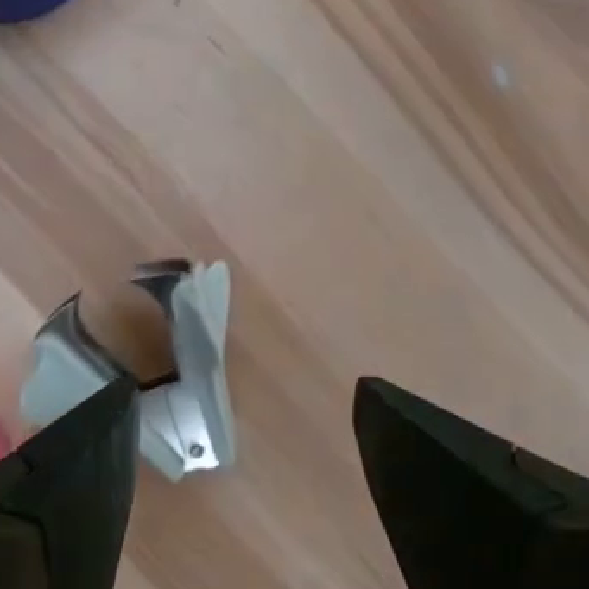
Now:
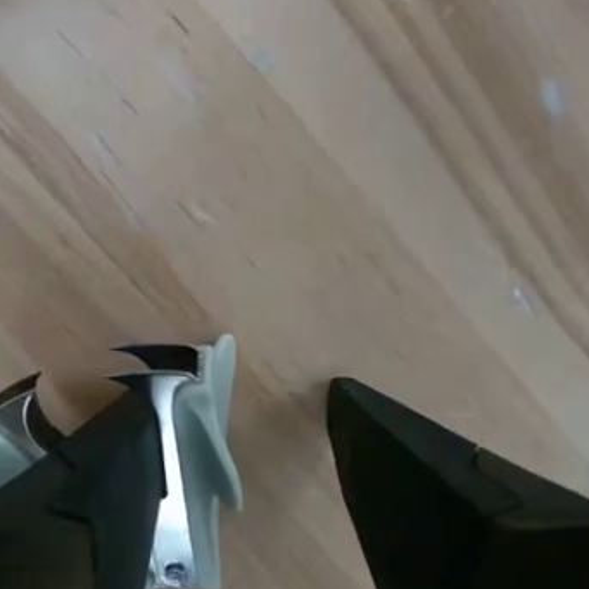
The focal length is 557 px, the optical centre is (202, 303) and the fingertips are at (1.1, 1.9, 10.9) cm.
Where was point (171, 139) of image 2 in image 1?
[211, 129]
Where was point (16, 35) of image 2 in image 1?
[98, 63]
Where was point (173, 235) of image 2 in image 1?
[211, 199]
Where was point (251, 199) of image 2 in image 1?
[272, 170]
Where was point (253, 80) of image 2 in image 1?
[273, 82]
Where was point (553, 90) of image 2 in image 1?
[501, 72]
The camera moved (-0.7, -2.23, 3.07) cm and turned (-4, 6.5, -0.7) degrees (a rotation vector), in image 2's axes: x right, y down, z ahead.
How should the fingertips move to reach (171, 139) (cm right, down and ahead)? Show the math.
Same point in image 1: (211, 129)
Lens distortion: small
With the camera's turn undone = (211, 129) rotated by (4, -6.5, 0.7) degrees = (149, 84)
Disparity in y = 84 - 139 = -55 px
Pixels from centre = 84 - 303 = -219 px
Depth = (focal length × move down - pixels from centre × move ahead) / disparity = (557 × (-2.23) - (-219) × 3.07) / (-55) = (-1242.11 - (-672.33)) / (-55) = -569.78 / (-55) = 10.4 cm
Right of the camera = (x - centre x) × depth / focal length = (171 - 202) × 10.4 / 557 = -0.6 cm
Down from the camera = (y - centre y) × depth / focal length = (139 - 303) × 10.4 / 557 = -3.1 cm
Offset = (right, down, depth) - fingertips = (-0.6, -3.1, 10.4) - (1.1, 1.9, 10.9) = (-1.7, -5.0, -0.5) cm
Between the fingers? no
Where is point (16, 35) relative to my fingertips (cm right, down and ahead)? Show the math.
Same point in image 1: (98, 63)
Lens distortion: small
With the camera's turn undone = (98, 63) rotated by (4, -6.5, 0.7) degrees = (29, 6)
Disparity in y = 6 - 35 = -29 px
Pixels from centre = 6 - 303 = -297 px
Depth = (focal length × move down - pixels from centre × move ahead) / disparity = (557 × (-2.23) - (-297) × 3.07) / (-29) = (-1242.11 - (-911.79)) / (-29) = -330.32 / (-29) = 11.4 cm
Right of the camera = (x - centre x) × depth / focal length = (16 - 202) × 11.4 / 557 = -3.8 cm
Down from the camera = (y - centre y) × depth / focal length = (35 - 303) × 11.4 / 557 = -5.5 cm
Offset = (right, down, depth) - fingertips = (-3.8, -5.5, 11.4) - (1.1, 1.9, 10.9) = (-4.9, -7.4, 0.5) cm
Between the fingers? no
